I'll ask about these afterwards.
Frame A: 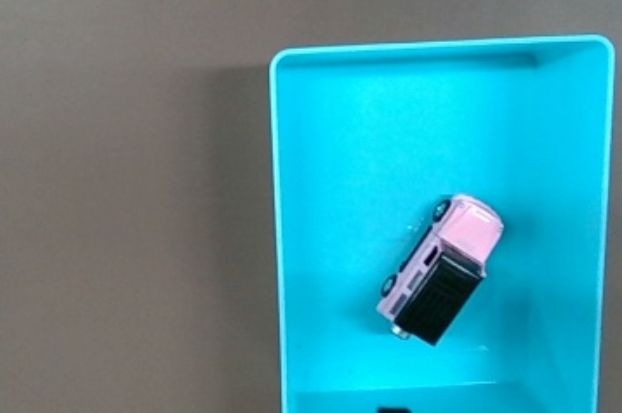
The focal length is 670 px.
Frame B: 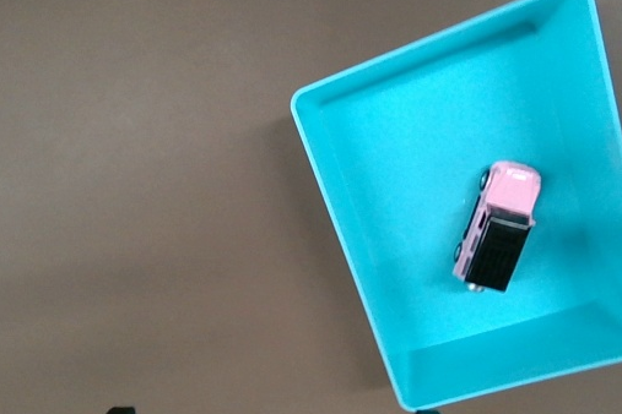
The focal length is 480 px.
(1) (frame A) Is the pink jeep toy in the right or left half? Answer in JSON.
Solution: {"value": "right"}
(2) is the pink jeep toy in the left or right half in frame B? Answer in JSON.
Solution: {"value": "right"}
